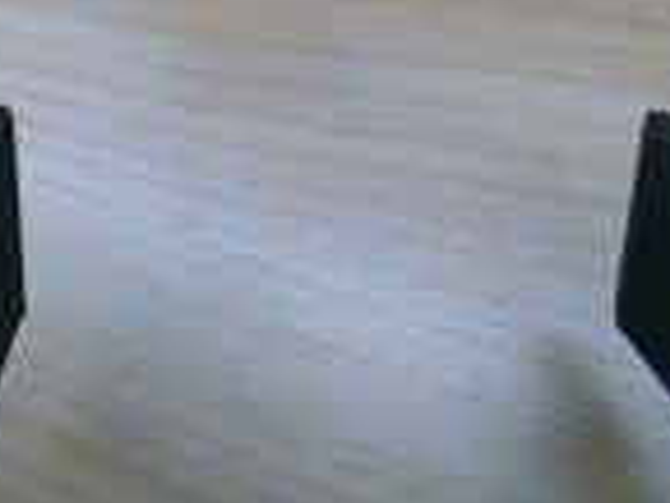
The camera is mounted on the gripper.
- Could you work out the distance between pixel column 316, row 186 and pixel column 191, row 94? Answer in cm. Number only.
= 2.2
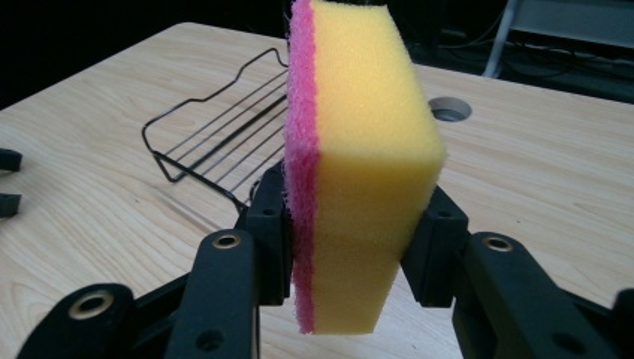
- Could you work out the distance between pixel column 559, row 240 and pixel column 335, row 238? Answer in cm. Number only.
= 24.7
